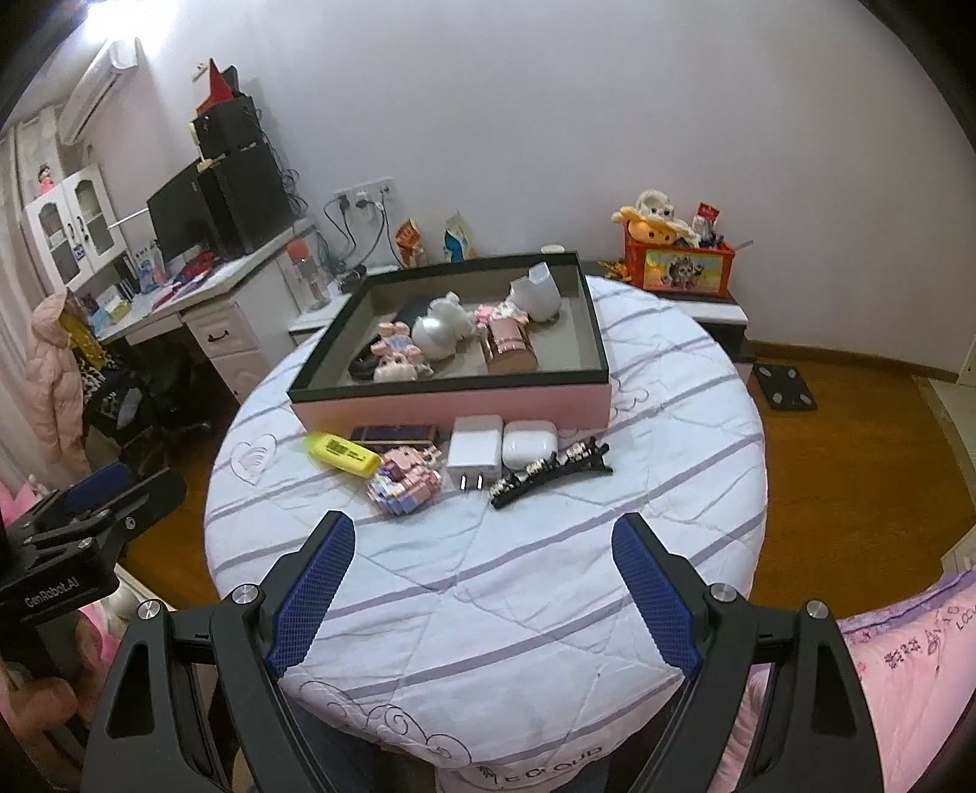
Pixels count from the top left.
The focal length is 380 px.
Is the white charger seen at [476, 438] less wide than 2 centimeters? no
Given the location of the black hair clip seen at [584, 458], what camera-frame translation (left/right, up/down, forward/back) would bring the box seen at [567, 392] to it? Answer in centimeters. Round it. right by 1; down by 5; back by 2
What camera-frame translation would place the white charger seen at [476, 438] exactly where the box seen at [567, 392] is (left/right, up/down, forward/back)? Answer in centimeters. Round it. right by 7; up by 4; back by 1
